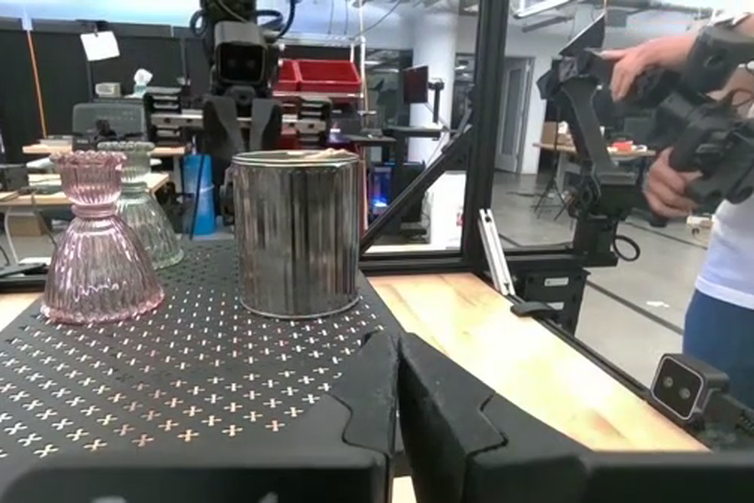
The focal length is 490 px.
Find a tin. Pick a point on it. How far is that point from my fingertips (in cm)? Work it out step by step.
Where the fingertips would meet: pixel (399, 358), depth ≈ 11.0 cm
Tin: pixel (298, 232), depth ≈ 26.4 cm
Forward = object depth − fingertip depth = 26.4 − 11.0 = 15.4 cm
Right of the fingertips ≈ -4.0 cm
Down from the fingertips ≈ -4.1 cm
Distance = √(forward² + right² + down²) = √(15.4² + (-4.0)² + (-4.1)²) = 16.4 cm
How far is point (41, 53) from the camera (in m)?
4.347
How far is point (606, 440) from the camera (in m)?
0.396
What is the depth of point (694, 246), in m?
4.145
